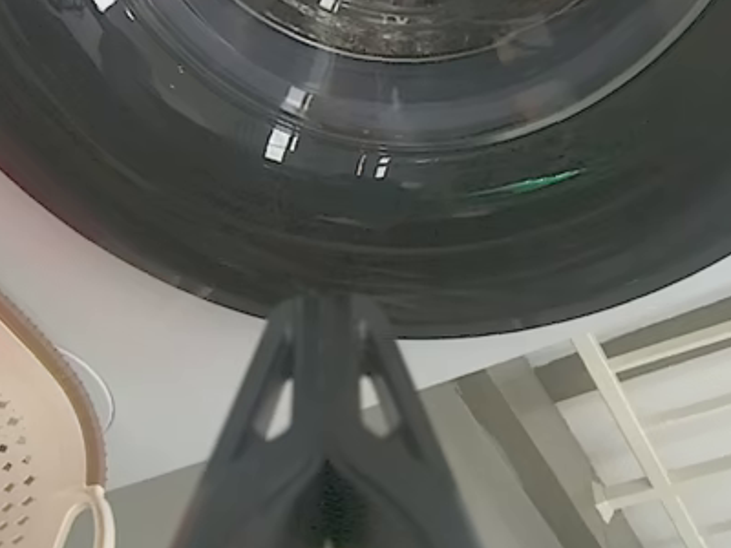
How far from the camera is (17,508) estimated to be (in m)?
0.51

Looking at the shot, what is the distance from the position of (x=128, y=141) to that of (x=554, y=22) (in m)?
0.20

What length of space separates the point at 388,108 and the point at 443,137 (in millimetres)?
31

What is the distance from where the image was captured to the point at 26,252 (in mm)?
494

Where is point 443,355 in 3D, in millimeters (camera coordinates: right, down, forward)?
(44, 45, 505)

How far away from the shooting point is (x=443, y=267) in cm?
44.5

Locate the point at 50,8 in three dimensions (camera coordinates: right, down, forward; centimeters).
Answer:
(-13.8, -11.7, 37.8)

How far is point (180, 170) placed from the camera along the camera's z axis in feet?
1.38

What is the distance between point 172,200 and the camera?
42.4 cm

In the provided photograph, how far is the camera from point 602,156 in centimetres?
41.3

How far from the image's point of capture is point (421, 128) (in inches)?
16.95

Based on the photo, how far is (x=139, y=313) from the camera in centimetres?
52.1

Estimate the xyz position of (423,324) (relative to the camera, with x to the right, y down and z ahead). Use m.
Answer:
(0.030, 0.025, 0.459)

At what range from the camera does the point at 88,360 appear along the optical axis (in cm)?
54.7
